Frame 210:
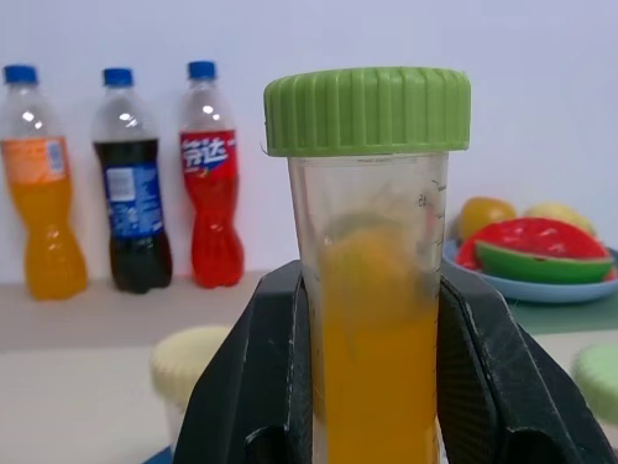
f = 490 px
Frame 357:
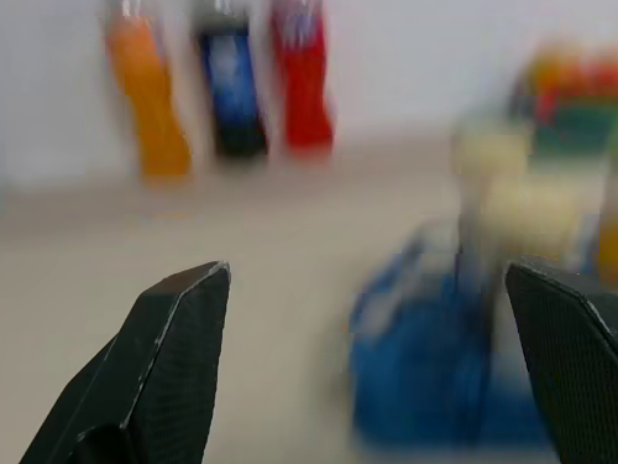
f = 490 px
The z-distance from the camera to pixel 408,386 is 201 mm.
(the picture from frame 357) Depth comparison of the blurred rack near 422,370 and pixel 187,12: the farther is pixel 187,12.
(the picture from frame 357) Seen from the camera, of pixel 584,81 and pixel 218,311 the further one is pixel 584,81.
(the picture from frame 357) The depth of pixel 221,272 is 99 mm.
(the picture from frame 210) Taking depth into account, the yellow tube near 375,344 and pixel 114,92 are 516 mm apart.
